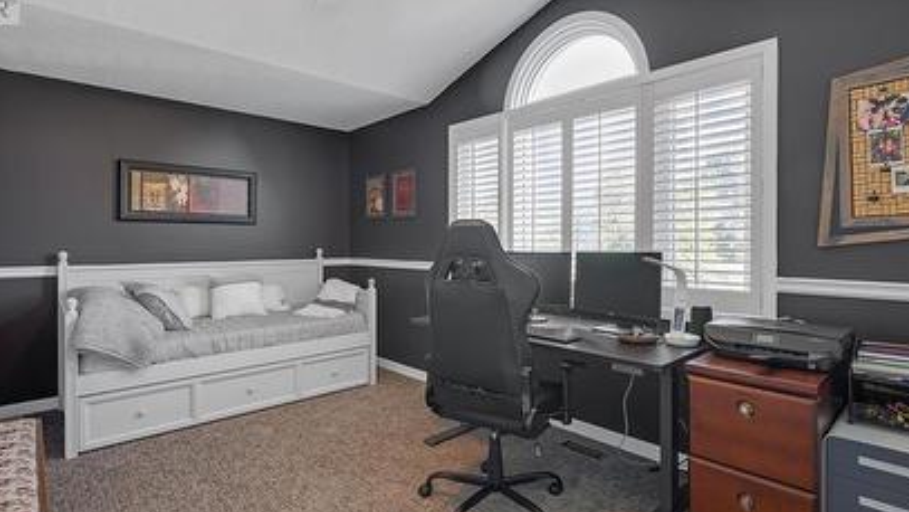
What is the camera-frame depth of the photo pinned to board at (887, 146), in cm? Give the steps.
Edges: (885, 129), (885, 165)
Actual size parallel to the image plane ≈ 15.0 cm
Apparent size = 165 - 129 = 36 px
Focal length ≈ 500 px
Distance from the camera = focal length * actual size / apparent size = 500 * 15.0 / 36 = 208.3 cm
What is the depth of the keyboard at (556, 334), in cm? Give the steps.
Edges: (527, 330), (579, 335)
Actual size parallel to the image plane ≈ 27.1 cm
Apparent size = sqrt((579 - 527)^2 + (335 - 330)^2) = 52 px
Distance from the camera = focal length * actual size / apparent size = 500 * 27.1 / 52 = 260.6 cm
